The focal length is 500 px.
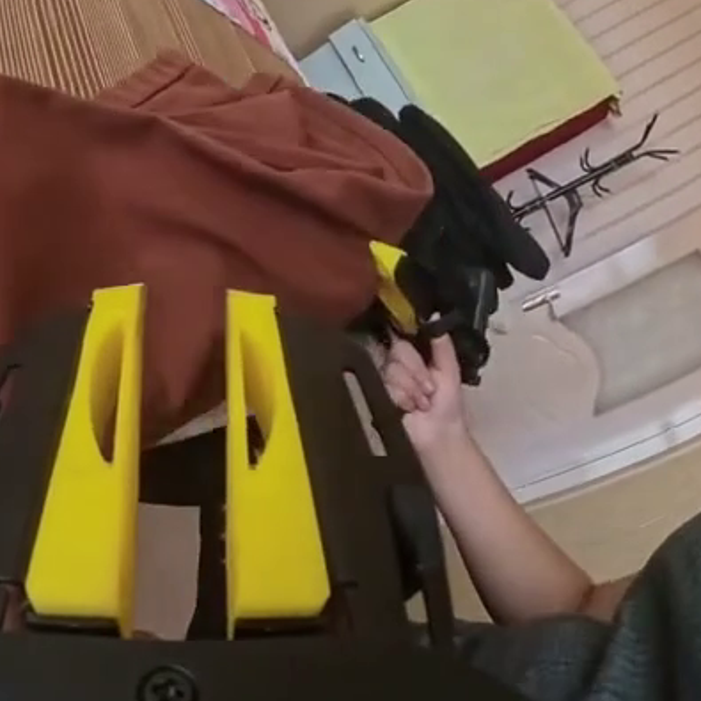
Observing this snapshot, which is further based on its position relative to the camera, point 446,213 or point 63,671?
point 446,213

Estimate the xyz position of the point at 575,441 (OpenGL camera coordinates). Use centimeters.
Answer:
(110.9, -43.9, -237.3)

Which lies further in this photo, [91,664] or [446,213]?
[446,213]

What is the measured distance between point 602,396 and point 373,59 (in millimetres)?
1873

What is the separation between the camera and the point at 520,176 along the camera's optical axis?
7.294 ft

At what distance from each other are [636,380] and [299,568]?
2.60 m

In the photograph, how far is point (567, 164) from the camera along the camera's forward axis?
7.113ft

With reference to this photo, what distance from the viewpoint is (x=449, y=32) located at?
204.6 cm

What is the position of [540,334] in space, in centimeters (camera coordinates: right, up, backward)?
(90.9, 6.1, -236.4)

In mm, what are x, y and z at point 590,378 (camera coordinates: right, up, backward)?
(1152, -148, -2328)

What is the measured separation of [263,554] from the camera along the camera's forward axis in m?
0.07

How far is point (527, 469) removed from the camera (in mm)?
2446

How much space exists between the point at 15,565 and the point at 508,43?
2498 mm

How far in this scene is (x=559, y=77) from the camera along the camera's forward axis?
1954 millimetres

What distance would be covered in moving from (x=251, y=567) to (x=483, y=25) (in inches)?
99.27

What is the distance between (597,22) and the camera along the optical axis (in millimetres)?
2111

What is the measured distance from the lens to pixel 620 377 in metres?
2.29

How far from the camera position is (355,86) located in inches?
83.66

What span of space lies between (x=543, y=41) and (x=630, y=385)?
157.7cm
